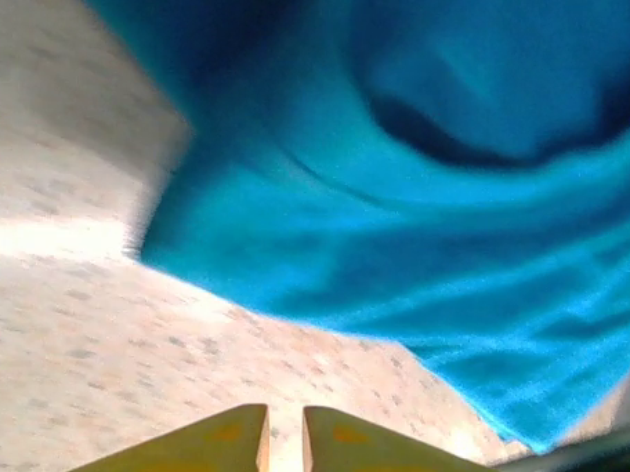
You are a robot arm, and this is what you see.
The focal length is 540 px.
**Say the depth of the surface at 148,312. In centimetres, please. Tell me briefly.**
Somewhere near 15.5 cm.

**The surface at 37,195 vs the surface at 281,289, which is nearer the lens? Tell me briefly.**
It's the surface at 37,195.

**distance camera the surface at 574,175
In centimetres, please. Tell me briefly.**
It's 18.5 cm away.

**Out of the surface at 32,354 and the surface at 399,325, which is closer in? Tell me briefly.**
The surface at 32,354 is closest.

